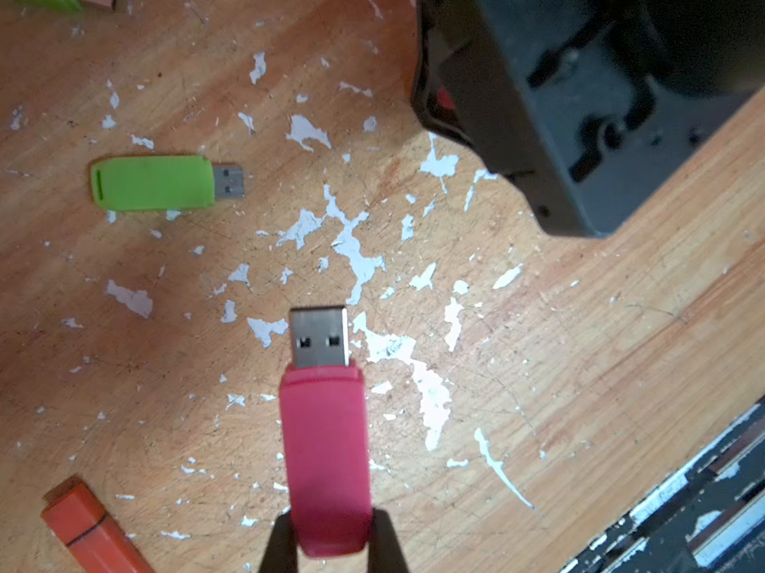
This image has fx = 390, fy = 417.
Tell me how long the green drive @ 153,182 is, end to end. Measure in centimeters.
About 5.6 centimeters
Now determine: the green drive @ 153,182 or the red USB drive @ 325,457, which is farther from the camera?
The green drive
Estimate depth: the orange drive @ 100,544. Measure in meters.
About 0.161 meters
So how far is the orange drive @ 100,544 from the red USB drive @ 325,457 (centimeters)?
About 13.8 centimeters
